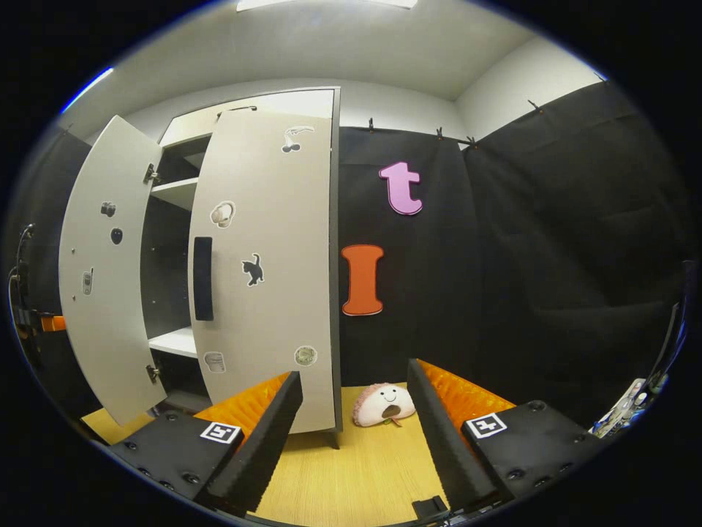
Quick one: depth of the pink plush toy located at (x=383, y=404)? A rough figure will do.
599 millimeters.
Quick one: depth of the point at (x=188, y=315)? A rough figure will do.
657 millimeters.
Quick one: depth of the point at (x=348, y=232)? A rough figure will do.
954 millimeters.
